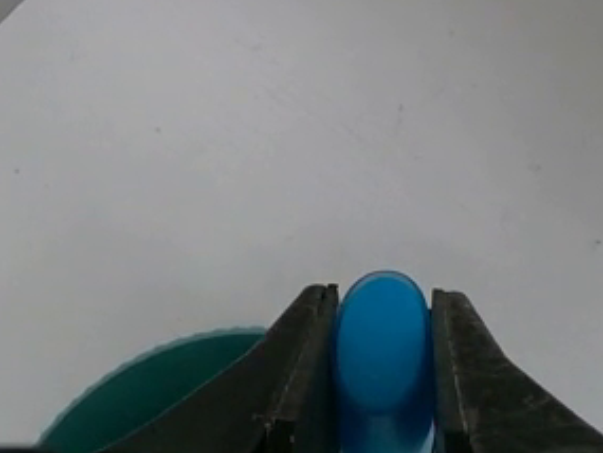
Is pixel (x=47, y=360) nearer the camera than the blue-capped pen at pixel (x=379, y=365) is?
No

how far pixel (x=214, y=164) from the blue-capped pen at pixel (x=379, y=365)
Approx. 26.3 centimeters

How far from the camera would you say pixel (x=568, y=388) is?
Approx. 29.3 centimeters

What is the depth value of pixel (x=261, y=13)?
Approx. 39.4 centimeters

Pixel (x=574, y=75) — depth?
Approx. 33.4 centimeters

Would you say pixel (x=214, y=164) sits under 50 centimeters away from the camera?
Yes

i need the depth for pixel (x=123, y=333)
Approx. 35.7 centimeters

